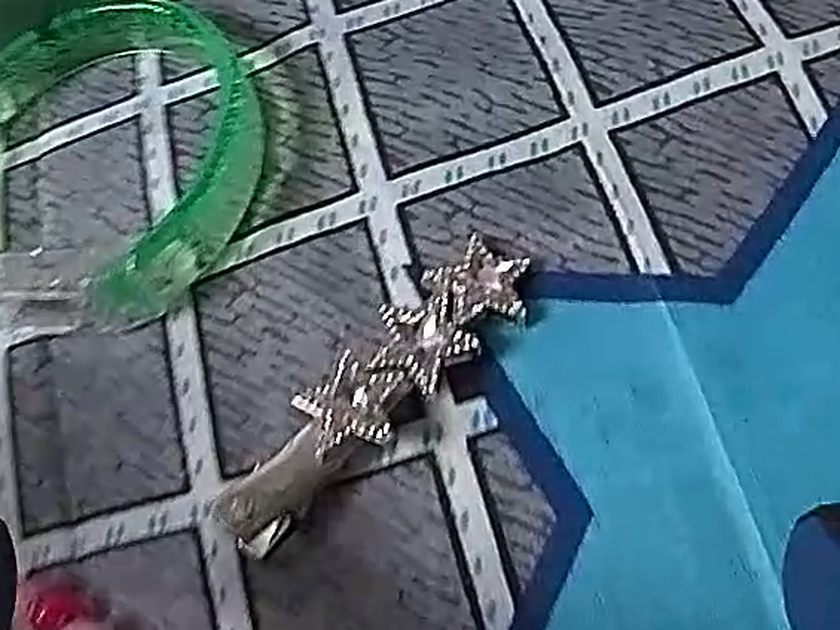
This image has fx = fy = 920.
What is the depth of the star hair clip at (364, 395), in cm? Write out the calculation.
Physical size ~ 6.3 cm
Endpoints: (223, 527), (515, 256)
Size in pixels = sqrt((515 - 223)**2 + (527 - 256)**2) = 398 px
Depth = focal length * physical size / size in pixels = 920 * 6.3 / 398 = 14.6 cm
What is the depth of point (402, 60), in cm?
17.2
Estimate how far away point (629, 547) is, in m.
0.123
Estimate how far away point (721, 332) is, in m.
0.135
